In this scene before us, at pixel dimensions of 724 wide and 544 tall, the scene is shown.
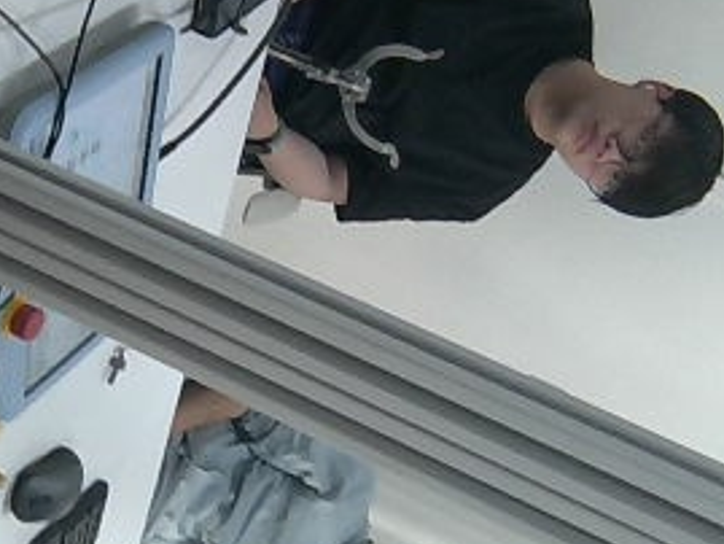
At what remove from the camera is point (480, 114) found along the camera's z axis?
194.3cm

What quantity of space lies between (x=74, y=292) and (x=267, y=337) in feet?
0.34

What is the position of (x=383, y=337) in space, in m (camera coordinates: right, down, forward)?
(0.009, 0.028, 0.531)

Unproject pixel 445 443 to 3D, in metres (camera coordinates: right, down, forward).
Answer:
(0.035, 0.072, 0.532)

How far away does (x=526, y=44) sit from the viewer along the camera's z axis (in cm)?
190.9

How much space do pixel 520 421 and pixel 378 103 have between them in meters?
1.45

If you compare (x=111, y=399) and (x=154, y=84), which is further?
(x=111, y=399)

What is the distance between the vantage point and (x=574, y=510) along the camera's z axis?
1.722 ft

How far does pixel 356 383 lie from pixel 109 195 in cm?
14.6

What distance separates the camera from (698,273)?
252.8 cm

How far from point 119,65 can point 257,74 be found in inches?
14.37

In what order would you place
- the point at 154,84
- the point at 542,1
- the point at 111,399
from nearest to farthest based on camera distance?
the point at 154,84 → the point at 111,399 → the point at 542,1

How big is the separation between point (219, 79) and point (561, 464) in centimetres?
74.9

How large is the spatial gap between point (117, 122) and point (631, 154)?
3.332 ft

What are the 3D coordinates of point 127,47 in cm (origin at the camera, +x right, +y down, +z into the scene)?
(-17.4, -16.7, 93.2)

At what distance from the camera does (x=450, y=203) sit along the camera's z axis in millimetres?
2050

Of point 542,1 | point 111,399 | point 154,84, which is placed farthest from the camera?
point 542,1

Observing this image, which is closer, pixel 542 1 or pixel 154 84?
pixel 154 84

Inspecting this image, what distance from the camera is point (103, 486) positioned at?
4.452ft

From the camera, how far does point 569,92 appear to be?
1884 mm

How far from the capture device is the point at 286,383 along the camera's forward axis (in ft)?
1.81

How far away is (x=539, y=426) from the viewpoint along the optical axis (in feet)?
1.69
